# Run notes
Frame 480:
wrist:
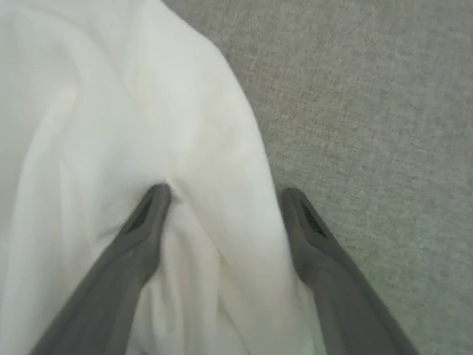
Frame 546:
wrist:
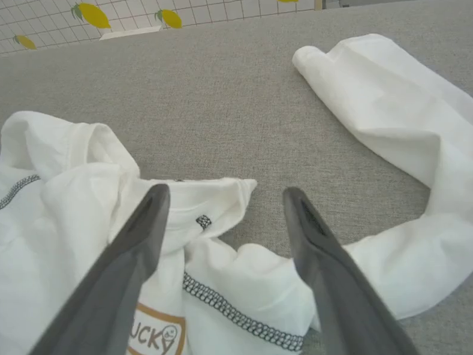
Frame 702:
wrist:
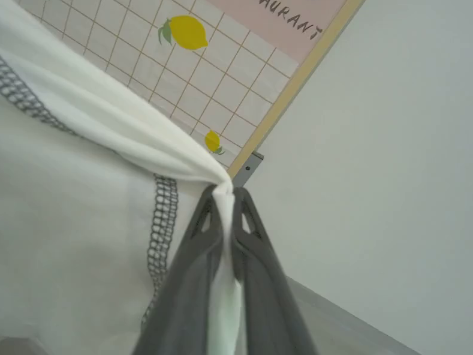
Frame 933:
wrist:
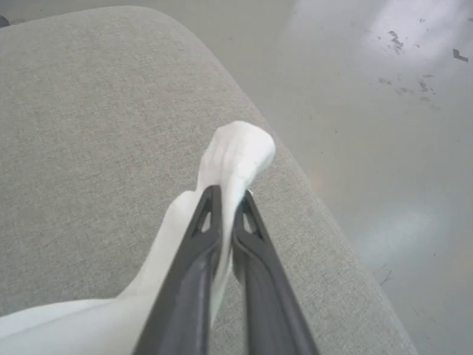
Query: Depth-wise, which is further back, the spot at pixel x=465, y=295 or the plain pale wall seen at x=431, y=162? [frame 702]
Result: spot at pixel x=465, y=295
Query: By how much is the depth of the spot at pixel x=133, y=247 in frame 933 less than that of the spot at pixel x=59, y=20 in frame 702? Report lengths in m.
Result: 0.29
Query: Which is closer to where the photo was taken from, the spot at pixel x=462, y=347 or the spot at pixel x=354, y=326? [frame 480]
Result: spot at pixel x=354, y=326
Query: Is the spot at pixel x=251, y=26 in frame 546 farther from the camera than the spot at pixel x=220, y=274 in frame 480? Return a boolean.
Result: True
